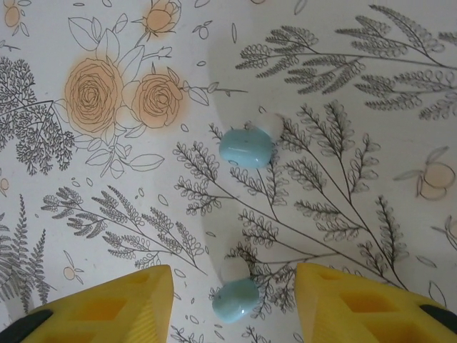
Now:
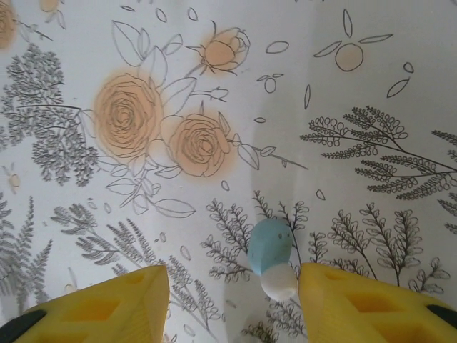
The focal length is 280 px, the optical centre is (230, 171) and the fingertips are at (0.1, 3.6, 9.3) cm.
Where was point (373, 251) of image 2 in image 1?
[316, 145]
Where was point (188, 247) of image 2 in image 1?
[164, 194]
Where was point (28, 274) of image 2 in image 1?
[28, 270]
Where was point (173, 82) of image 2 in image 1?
[126, 54]
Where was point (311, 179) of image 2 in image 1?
[252, 99]
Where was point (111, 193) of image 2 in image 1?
[90, 167]
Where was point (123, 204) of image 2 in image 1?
[103, 174]
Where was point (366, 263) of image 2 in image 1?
[313, 157]
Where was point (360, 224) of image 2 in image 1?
[299, 125]
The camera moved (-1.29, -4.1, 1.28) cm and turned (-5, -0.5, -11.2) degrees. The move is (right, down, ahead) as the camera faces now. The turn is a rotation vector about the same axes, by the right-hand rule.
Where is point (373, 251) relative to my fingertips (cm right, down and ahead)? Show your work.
Same point in image 1: (316, 145)
Lens distortion: small
Corrected for the turn = (316, 145) rotated by (5, 0.5, 11.2) degrees = (325, 138)
Shift in y = 138 - 251 = -113 px
Pixels from centre = 138 - 171 = -33 px
Depth = (focal length * move down - pixels from centre * move ahead) / shift = (280 * (-4.1) - (-33) * 1.28) / (-113) = (-1148 - (-42.24)) / (-113) = -1105.76 / (-113) = 9.8 cm
Right of the camera = (x - centre x) * depth / focal length = (373 - 230) * 9.8 / 280 = 5.0 cm
Down from the camera = (y - centre y) * depth / focal length = (251 - 171) * 9.8 / 280 = 2.8 cm
From the fingertips = (right, down, depth) - fingertips = (5.0, 2.8, 9.8) - (0.1, 3.6, 9.3) = (4.9, -0.8, 0.5) cm
Between the fingers? maybe
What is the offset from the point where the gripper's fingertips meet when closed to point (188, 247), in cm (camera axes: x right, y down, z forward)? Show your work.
Same point in image 1: (164, 194)
Lens distortion: small
Corrected for the turn = (164, 194) rotated by (5, 0.5, 11.2) degrees = (166, 157)
Shift in y = 157 - 247 = -90 px
Pixels from centre = 157 - 171 = -14 px
Depth = (focal length * move down - pixels from centre * move ahead) / shift = (280 * (-4.1) - (-14) * 1.28) / (-90) = (-1148 - (-17.92)) / (-90) = -1130.08 / (-90) = 12.6 cm
Right of the camera = (x - centre x) * depth / focal length = (188 - 230) * 12.6 / 280 = -1.9 cm
Down from the camera = (y - centre y) * depth / focal length = (247 - 171) * 12.6 / 280 = 3.4 cm
From the fingertips = (right, down, depth) - fingertips = (-1.9, 3.4, 12.6) - (0.1, 3.6, 9.3) = (-2.0, -0.2, 3.3) cm
Between the fingers? no
